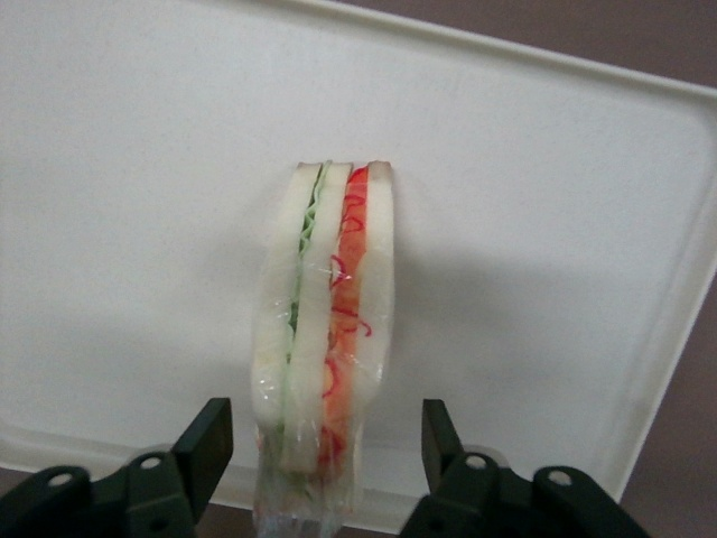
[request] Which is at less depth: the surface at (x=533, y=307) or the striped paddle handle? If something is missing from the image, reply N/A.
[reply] N/A
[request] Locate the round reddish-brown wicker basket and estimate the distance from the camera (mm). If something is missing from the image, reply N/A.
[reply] N/A
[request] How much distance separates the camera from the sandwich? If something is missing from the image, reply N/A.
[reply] about 138 millimetres
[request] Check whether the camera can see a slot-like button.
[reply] nope
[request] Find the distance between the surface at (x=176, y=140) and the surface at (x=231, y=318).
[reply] about 93 millimetres
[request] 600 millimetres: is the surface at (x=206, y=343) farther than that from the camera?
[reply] nope
